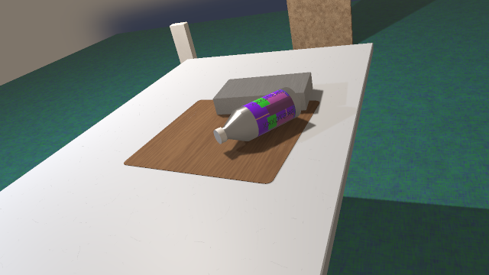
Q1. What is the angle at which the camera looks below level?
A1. 29°

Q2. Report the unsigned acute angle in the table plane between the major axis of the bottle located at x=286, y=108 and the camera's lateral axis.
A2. 32°

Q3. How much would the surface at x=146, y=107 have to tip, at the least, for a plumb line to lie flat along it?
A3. 90°

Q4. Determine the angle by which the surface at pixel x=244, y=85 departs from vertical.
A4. 90°

